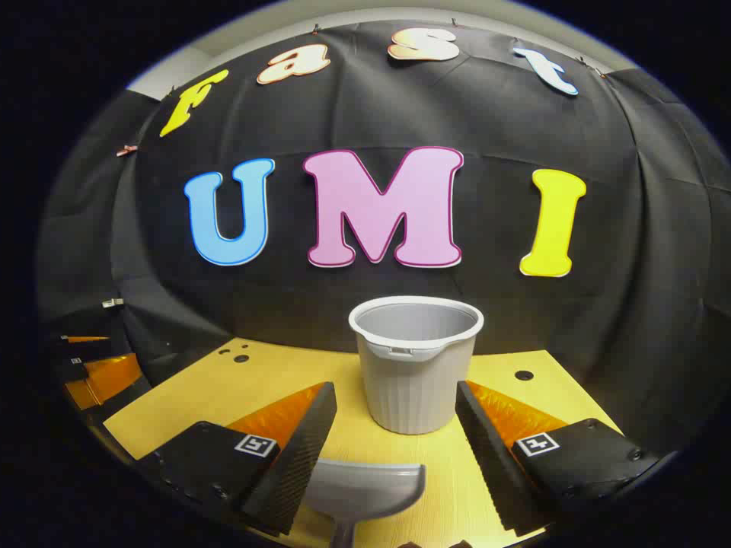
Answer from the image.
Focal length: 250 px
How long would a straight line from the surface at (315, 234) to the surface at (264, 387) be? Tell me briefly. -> Estimated: 17.0in.
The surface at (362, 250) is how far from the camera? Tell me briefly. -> About 21.1in.
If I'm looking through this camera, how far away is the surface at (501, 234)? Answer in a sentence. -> I'd say 18.4in.
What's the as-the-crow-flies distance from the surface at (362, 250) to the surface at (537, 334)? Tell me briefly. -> Approximately 20.6in.
